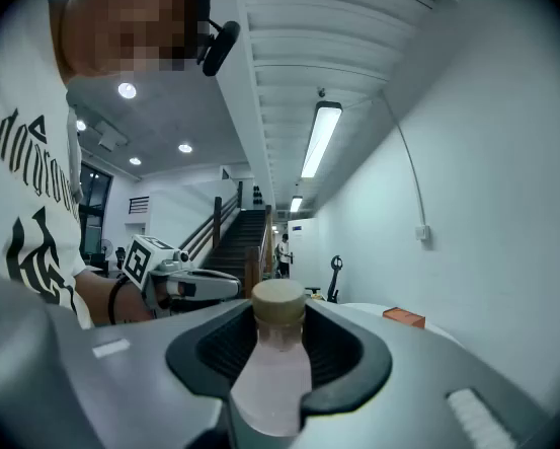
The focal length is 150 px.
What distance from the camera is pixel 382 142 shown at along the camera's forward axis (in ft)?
3.882

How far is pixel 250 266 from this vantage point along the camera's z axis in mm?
1707

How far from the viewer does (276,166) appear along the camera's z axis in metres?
2.564

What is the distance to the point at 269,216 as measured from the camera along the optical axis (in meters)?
3.913

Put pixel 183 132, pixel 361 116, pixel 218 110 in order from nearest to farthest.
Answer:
pixel 361 116
pixel 218 110
pixel 183 132

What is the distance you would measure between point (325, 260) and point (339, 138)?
8.263 ft

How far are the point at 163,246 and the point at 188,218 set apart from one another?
3.151 m

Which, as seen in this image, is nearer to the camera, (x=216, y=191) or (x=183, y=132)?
(x=183, y=132)

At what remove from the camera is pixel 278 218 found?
5.038 meters

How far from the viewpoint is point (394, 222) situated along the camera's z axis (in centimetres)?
112.2

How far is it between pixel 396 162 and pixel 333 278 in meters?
1.493

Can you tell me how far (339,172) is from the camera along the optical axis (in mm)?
2385

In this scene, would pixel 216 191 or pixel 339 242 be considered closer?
pixel 339 242

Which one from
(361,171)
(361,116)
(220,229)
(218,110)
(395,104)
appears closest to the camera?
(395,104)

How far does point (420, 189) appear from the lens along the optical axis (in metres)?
0.811

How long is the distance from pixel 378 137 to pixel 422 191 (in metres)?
0.764

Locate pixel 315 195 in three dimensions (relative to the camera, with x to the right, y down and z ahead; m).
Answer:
(0.963, -0.802, 4.065)

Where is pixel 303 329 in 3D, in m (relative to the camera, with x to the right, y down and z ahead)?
(0.017, 0.076, 0.097)

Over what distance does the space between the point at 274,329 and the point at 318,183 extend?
3512 mm

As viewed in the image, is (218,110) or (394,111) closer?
(394,111)

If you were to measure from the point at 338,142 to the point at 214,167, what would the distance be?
3924mm

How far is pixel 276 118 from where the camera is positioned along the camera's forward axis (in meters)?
1.481

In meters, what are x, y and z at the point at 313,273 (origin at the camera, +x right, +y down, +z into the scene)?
(0.866, 1.261, 3.810)
